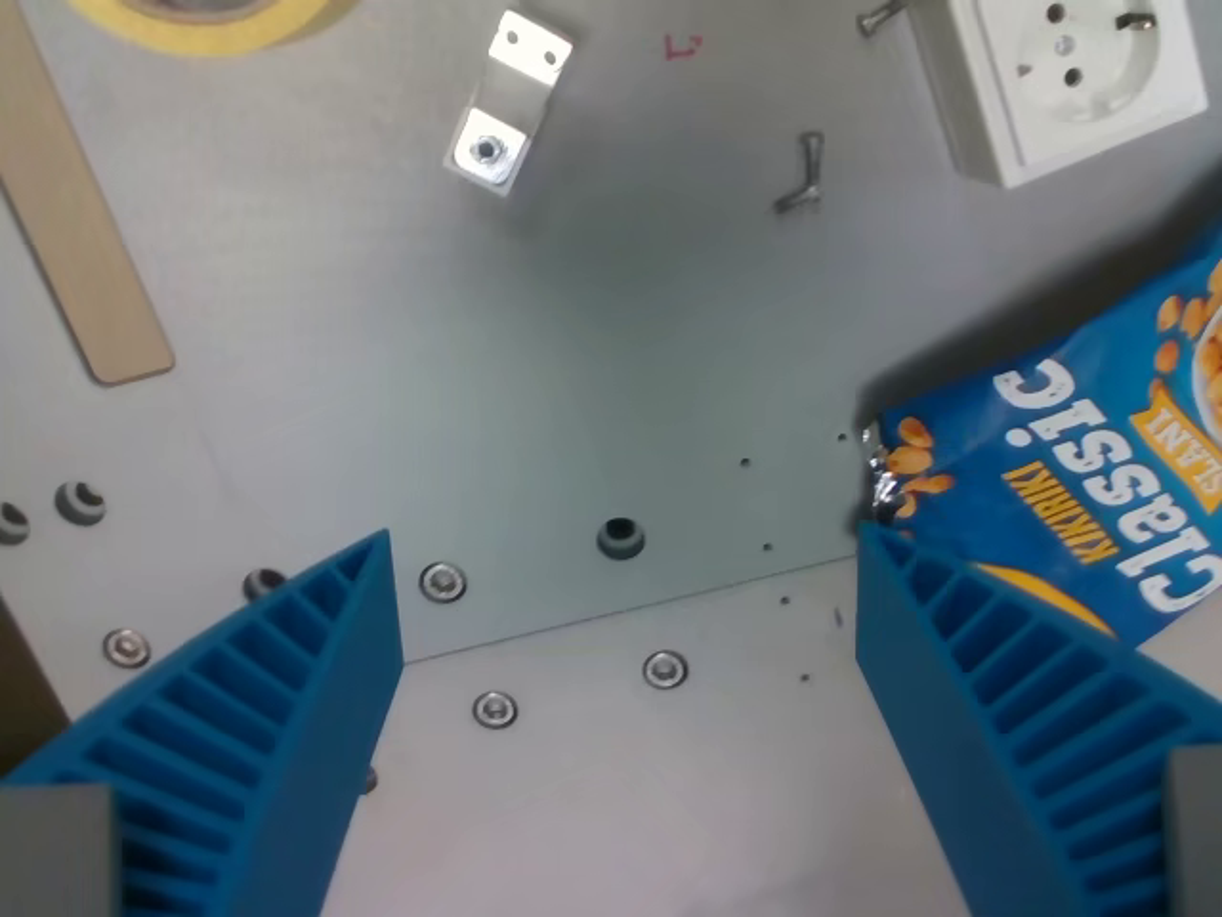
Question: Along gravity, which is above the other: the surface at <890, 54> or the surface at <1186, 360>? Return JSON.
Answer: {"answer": "surface at <1186, 360>"}

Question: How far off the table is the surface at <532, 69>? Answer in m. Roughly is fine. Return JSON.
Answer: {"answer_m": 0.03}

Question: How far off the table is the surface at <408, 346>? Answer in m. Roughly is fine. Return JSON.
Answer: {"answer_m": 0.00}

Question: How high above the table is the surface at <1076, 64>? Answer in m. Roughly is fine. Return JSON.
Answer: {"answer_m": 0.03}

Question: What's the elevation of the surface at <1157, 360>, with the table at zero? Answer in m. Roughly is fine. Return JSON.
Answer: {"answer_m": 0.04}

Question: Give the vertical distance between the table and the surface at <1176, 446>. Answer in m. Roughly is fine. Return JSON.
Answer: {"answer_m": 0.04}

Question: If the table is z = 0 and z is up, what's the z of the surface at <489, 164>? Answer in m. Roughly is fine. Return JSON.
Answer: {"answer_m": 0.02}

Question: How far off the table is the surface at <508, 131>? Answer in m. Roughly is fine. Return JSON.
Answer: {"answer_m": 0.02}

